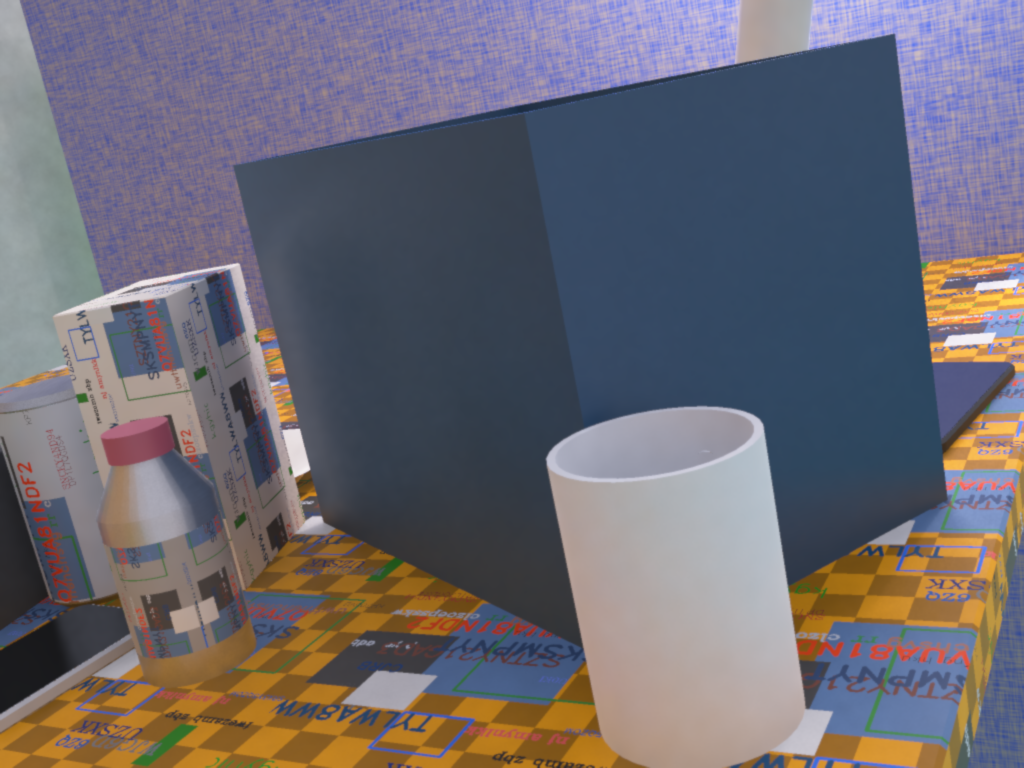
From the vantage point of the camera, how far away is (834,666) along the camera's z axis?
0.431 meters

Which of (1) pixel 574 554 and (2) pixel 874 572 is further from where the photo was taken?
(2) pixel 874 572

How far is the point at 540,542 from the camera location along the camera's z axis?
486 millimetres

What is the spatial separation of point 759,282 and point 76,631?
0.386 metres

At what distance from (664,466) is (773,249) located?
110 millimetres

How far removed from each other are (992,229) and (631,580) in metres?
0.820

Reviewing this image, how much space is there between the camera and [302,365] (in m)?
0.657

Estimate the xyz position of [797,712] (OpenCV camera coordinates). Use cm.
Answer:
(9.9, 11.3, 39.7)

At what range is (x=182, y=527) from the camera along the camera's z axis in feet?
1.678

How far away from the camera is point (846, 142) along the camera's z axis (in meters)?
0.494

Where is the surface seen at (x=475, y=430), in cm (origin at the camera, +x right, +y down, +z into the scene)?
(-1.6, 2.0, 50.5)

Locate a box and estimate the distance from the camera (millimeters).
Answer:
(201,390), 606 millimeters

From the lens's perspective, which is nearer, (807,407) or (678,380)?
(678,380)

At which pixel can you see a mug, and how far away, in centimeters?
(680,585), 36.8 centimeters

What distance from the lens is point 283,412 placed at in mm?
1017

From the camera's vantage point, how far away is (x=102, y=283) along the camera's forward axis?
162.3cm

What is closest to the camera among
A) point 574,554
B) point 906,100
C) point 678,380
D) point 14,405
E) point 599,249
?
point 574,554

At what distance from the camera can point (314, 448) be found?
0.681 m

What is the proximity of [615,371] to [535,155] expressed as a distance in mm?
87
